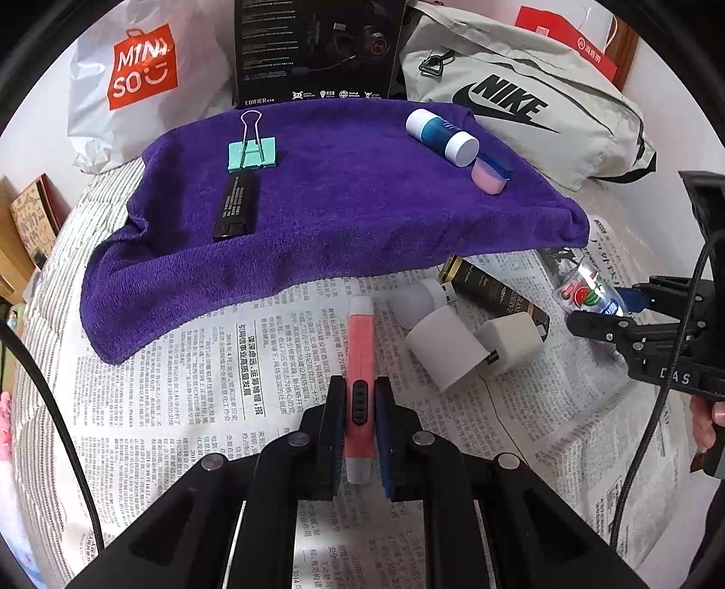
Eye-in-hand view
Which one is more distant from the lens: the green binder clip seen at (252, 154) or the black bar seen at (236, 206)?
The green binder clip.

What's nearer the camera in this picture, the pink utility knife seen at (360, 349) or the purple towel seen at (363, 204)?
The pink utility knife.

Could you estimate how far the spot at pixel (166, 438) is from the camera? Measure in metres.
0.101 m.

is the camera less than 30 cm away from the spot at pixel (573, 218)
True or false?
True.

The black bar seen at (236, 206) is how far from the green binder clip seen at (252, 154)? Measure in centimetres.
7.3 cm.

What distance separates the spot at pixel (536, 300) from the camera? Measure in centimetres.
16.6 cm.

